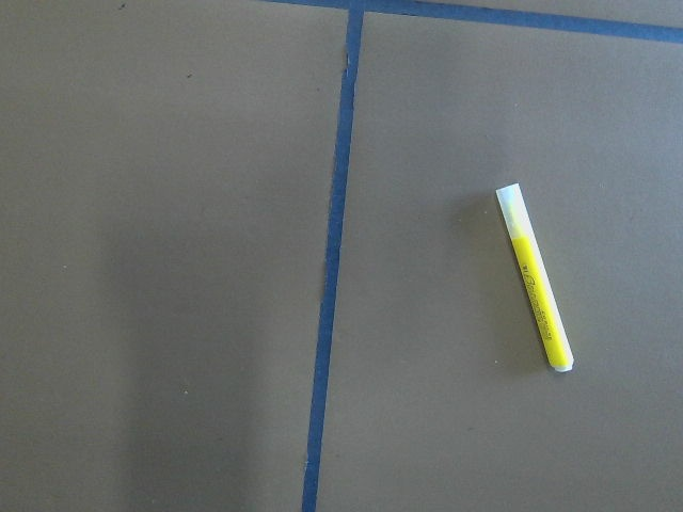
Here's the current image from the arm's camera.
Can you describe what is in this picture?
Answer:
A slim yellow and white object with dark markings, like a pen or marker, lies on a plain grey-brown surface marked with strips of blue tape.
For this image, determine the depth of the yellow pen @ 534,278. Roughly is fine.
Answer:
~333 millimeters
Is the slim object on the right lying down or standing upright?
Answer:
It is lying down flat on the surface.
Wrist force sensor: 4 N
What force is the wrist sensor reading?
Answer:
The wrist force sensor reads 4 N.
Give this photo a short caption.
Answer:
Yellow and white stick on a taped surface
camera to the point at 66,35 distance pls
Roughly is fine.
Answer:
~334 millimeters
